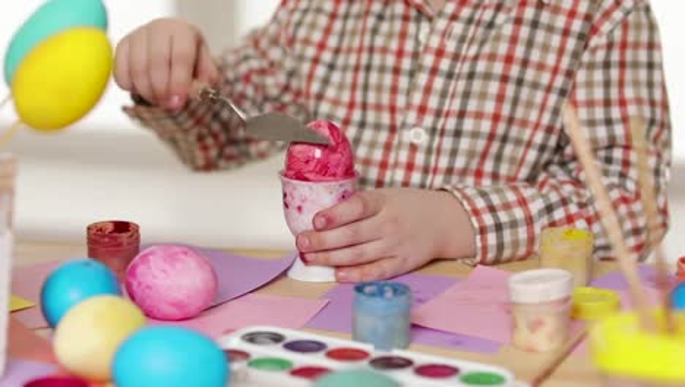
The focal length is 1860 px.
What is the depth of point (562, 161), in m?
1.49
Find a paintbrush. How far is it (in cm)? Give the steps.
Position in the image: (608, 213)
Edge pixels: (567, 104), (652, 327)
Span in pixels = √((652 − 567)² + (327 − 104)²) = 239 px
Actual span ≈ 12.1 cm
Depth = focal length × actual span ÷ span in pixels = 1860 × 12.1 ÷ 239 = 94.2 cm
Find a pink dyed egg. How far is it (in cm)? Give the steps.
Position in the image: (171, 282)
Edge pixels: (126, 277), (217, 288)
Span in pixels = √((217 − 126)² + (288 − 277)²) = 92 px
Actual span ≈ 5.6 cm
Depth = focal length × actual span ÷ span in pixels = 1860 × 5.6 ÷ 92 = 113.2 cm
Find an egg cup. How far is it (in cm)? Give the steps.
Position in the image: (305, 214)
Edge pixels: (303, 280), (315, 182)
Span in pixels = √((315 − 303)² + (280 − 182)²) = 99 px
Actual span ≈ 6.5 cm
Depth = focal length × actual span ÷ span in pixels = 1860 × 6.5 ÷ 99 = 122.1 cm
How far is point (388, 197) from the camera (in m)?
1.28
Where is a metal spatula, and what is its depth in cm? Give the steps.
Position in the image: (267, 122)
Edge pixels: (198, 94), (327, 144)
Span in pixels = √((327 − 198)² + (144 − 94)²) = 138 px
Actual span ≈ 9.3 cm
Depth = focal length × actual span ÷ span in pixels = 1860 × 9.3 ÷ 138 = 125.3 cm
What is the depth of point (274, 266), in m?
1.26
